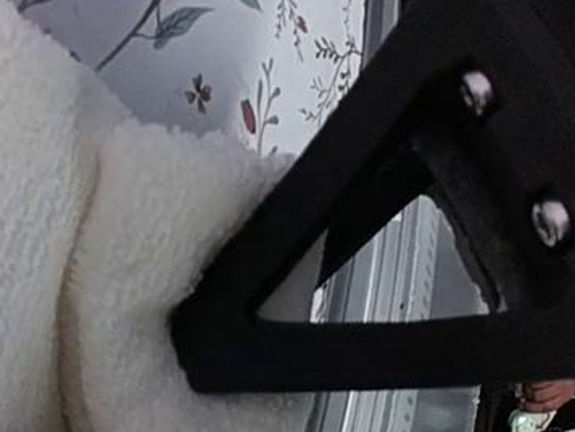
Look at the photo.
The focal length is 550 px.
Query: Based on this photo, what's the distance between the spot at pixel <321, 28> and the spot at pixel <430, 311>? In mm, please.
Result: 228 mm
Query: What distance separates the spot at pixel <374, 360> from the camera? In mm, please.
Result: 81 mm
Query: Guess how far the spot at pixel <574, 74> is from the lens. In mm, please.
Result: 71 mm
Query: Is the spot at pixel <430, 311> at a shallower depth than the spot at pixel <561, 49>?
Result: nope
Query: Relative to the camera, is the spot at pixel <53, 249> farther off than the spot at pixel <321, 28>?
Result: nope
